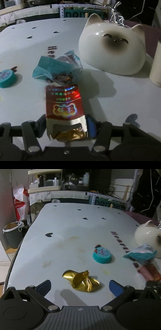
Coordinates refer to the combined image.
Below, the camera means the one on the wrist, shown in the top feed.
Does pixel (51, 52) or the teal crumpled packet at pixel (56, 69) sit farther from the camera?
pixel (51, 52)
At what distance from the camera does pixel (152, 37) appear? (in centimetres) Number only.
82.7
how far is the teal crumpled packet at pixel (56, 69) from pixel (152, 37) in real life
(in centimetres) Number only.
104.8
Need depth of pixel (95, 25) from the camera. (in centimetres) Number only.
22.6
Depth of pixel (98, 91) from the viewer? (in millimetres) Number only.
212
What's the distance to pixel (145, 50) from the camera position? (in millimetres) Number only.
225
